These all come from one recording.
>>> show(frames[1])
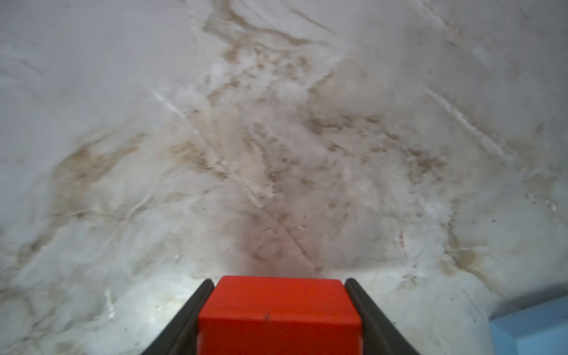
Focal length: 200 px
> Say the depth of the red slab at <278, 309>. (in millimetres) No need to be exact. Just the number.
73
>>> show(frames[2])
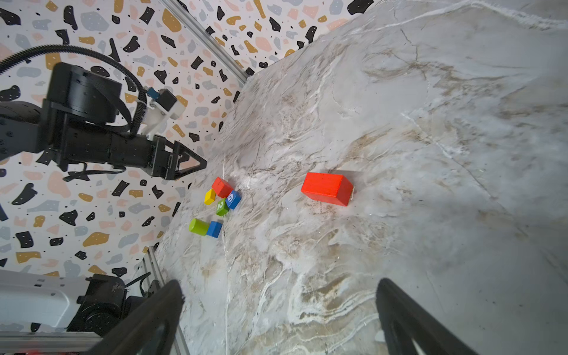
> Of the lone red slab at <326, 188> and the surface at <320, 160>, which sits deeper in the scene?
surface at <320, 160>
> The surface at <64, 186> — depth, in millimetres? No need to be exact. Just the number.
575
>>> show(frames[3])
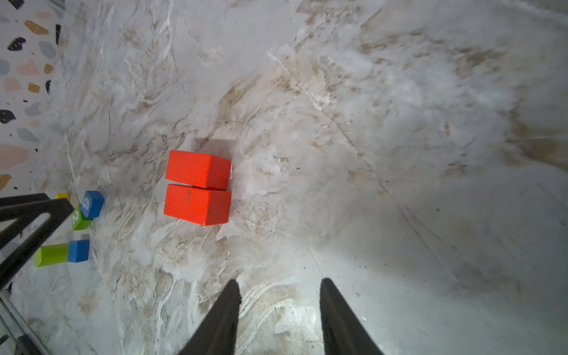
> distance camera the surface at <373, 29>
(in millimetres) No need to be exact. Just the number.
157
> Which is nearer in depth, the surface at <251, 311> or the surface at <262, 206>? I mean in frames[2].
surface at <251, 311>
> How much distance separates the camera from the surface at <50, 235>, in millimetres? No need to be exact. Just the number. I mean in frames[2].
568
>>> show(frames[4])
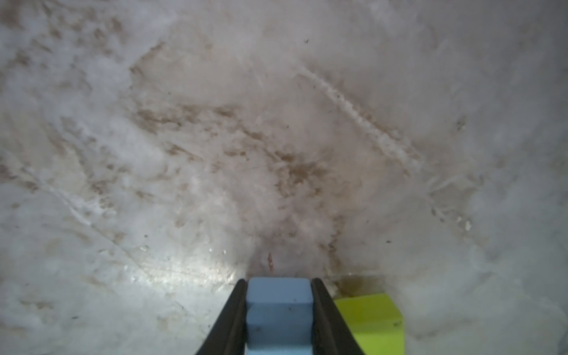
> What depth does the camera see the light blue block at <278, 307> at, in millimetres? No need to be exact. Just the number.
81
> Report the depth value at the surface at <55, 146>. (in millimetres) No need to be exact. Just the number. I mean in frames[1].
112
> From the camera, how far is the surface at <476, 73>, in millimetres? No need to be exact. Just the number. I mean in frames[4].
85
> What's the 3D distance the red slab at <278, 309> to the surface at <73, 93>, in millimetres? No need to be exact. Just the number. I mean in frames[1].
151
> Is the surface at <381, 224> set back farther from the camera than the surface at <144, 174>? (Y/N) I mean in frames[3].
N
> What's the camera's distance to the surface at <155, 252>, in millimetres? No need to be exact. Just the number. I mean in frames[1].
116
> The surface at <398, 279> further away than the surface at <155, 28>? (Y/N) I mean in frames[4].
Y
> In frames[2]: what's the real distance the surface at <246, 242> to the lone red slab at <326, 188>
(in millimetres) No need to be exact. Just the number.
188
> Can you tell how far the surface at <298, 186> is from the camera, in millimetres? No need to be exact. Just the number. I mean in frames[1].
118
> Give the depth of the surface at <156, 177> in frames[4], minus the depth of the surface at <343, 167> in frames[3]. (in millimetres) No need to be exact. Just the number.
-65
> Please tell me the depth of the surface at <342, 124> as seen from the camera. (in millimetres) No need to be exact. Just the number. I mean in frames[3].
159
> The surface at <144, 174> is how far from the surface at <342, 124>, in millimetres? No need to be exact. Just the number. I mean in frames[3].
264
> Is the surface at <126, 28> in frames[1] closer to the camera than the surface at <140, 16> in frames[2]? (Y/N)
Y
